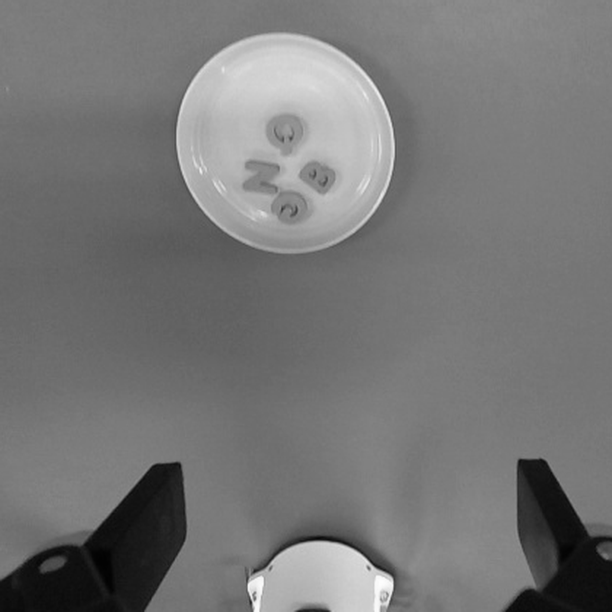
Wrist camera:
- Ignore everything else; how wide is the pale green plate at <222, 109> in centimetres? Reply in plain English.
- I'd put it at 19.7 cm.
